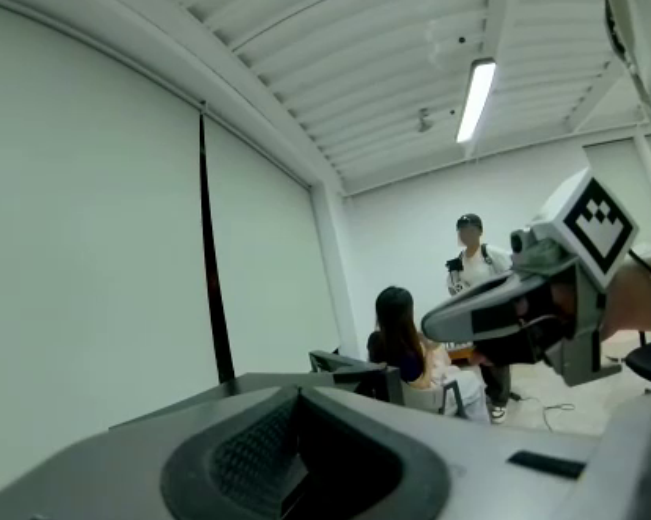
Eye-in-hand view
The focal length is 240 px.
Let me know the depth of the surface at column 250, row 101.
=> It's about 63.4 in away.
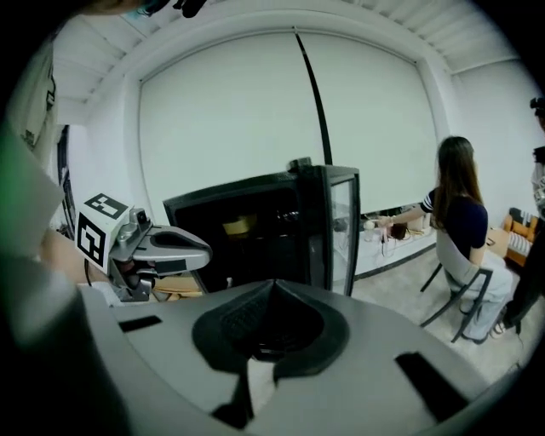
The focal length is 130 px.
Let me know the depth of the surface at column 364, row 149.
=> It's about 36.8 in away.
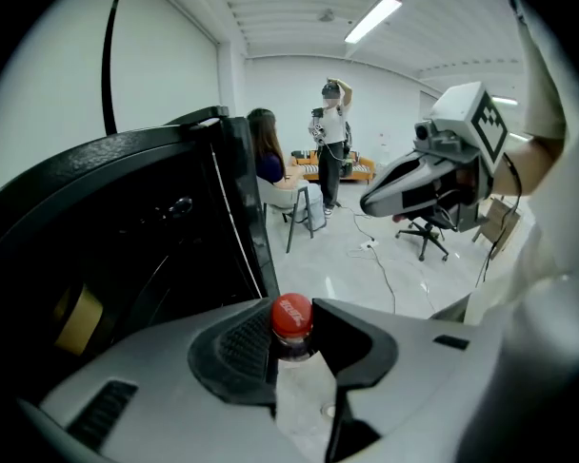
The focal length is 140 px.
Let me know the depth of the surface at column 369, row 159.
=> It's about 122.1 in away.
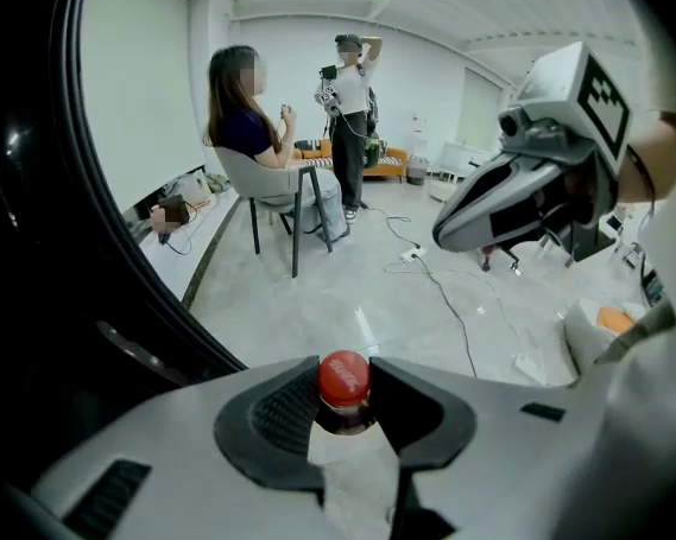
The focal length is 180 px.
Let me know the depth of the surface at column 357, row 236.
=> It's about 59.4 in away.
